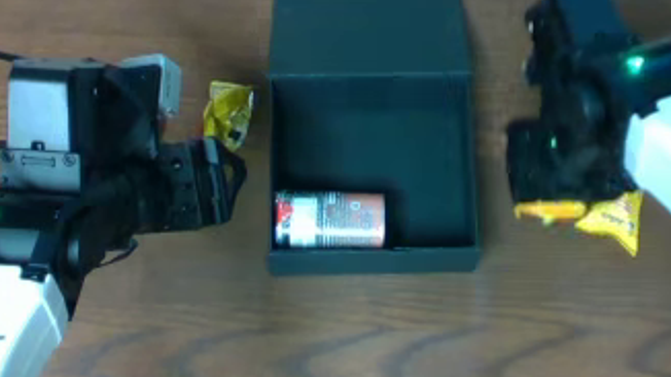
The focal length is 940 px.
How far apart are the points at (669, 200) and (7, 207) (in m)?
0.38
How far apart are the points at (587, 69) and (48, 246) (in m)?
0.34
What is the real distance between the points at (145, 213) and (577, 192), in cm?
33.1
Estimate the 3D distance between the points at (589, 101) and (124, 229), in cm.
32.4
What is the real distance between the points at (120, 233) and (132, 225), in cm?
1.1
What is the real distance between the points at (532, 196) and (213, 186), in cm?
24.7
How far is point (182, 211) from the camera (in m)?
0.69
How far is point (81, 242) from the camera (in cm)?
54.1
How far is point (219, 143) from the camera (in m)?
0.70
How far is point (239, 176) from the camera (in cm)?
75.5
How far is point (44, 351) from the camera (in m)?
0.52
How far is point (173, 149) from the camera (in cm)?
67.8
